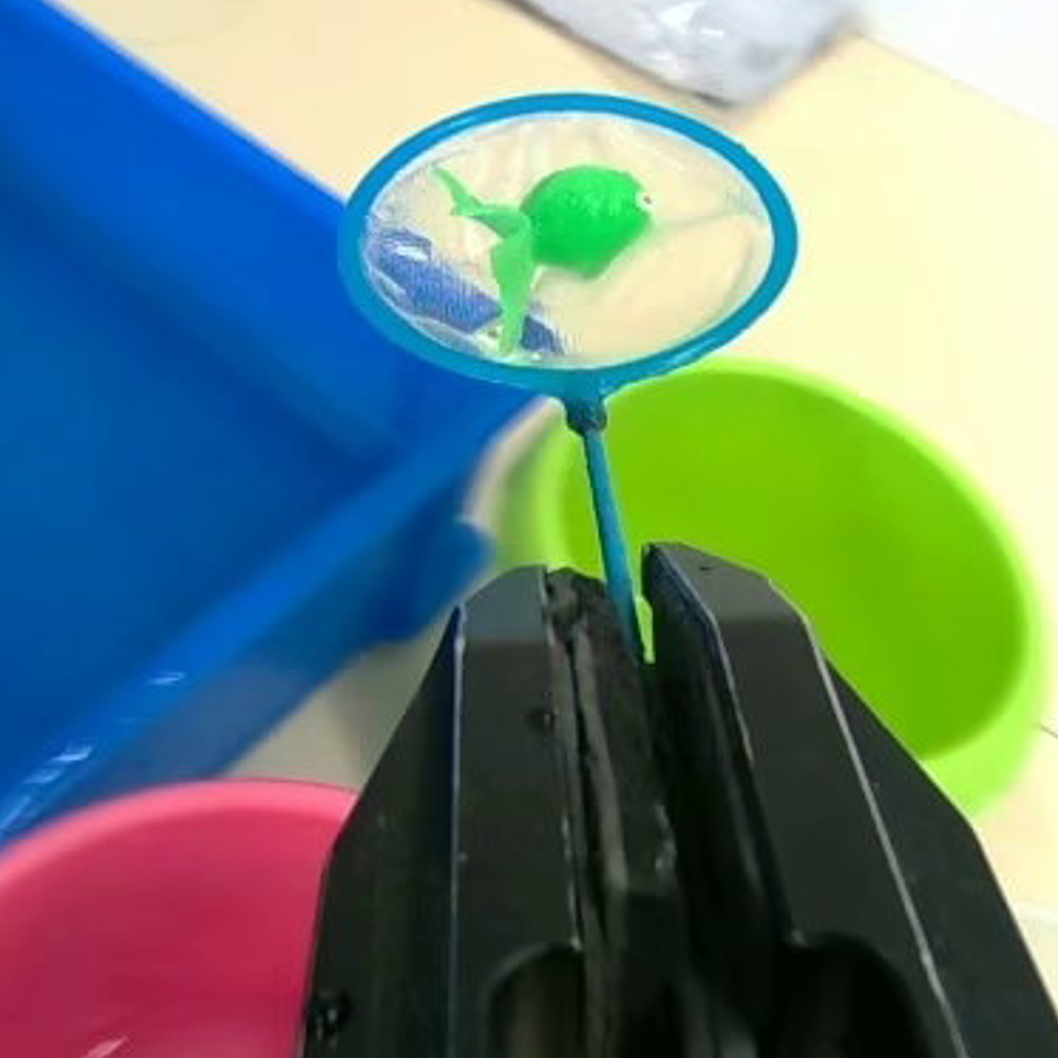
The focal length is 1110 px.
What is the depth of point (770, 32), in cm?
58.0
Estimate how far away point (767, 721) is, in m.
0.065
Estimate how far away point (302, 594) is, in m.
0.216
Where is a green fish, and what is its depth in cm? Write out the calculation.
Pixel: (582, 214)
Edge pixels: (491, 254), (647, 201)
Apparent span = sqrt((647 - 491)^2 + (254 - 201)^2) = 165 px
Physical span: about 2.8 cm
Distance from the camera = focal length * physical span / apparent span = 1110 * 2.8 / 165 = 18.8 cm
